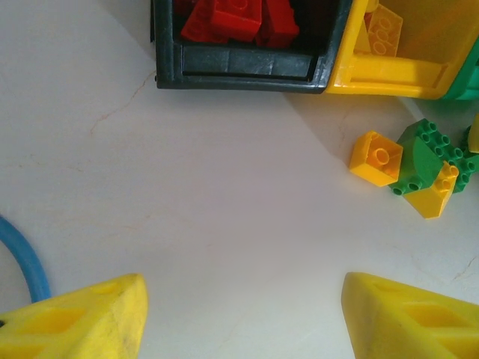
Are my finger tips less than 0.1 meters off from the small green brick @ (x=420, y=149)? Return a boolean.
False

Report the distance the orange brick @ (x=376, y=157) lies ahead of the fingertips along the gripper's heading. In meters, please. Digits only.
0.141

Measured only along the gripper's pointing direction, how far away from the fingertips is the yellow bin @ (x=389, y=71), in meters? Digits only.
0.171

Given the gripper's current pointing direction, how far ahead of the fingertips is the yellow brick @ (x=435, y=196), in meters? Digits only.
0.130

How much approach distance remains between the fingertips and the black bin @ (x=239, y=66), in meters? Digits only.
0.134

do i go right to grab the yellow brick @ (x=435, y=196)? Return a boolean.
True

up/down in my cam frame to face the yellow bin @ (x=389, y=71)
up

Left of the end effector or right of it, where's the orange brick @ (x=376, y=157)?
right

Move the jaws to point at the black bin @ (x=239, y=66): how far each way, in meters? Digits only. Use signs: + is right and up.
-0.003, 0.055

